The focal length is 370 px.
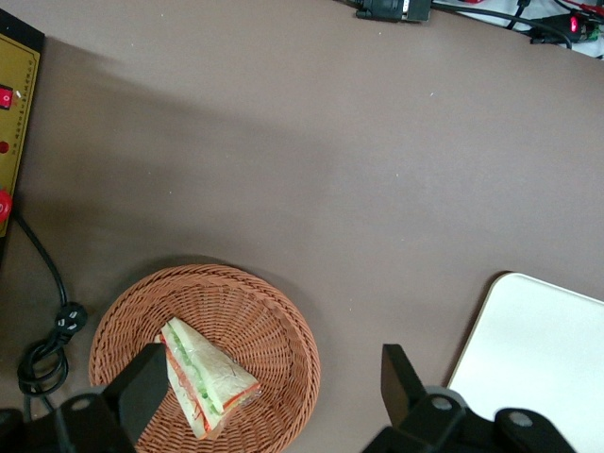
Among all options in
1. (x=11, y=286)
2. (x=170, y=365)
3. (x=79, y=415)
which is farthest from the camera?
(x=11, y=286)

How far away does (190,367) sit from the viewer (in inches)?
17.16

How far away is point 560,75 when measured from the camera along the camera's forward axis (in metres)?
0.481

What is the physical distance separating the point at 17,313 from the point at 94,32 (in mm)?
387

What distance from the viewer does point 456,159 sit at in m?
0.492

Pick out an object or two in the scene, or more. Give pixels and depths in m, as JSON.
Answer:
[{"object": "basket", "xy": [274, 326], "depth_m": 0.506}]

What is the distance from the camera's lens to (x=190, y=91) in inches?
18.27

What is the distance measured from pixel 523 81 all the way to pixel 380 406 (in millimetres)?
495

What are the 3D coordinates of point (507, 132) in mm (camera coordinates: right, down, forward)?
(272, -133, 489)

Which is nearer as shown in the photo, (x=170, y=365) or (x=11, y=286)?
(x=170, y=365)

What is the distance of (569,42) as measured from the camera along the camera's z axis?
46.0cm

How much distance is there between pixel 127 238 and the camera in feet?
1.608

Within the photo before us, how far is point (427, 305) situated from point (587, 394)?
0.957 ft

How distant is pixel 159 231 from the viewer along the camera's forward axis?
1.609 ft

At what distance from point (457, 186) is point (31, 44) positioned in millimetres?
553

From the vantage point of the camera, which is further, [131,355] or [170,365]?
[131,355]

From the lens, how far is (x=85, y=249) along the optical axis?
0.490 m

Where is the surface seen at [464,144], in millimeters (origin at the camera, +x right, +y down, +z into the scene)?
(215, -116, 489)
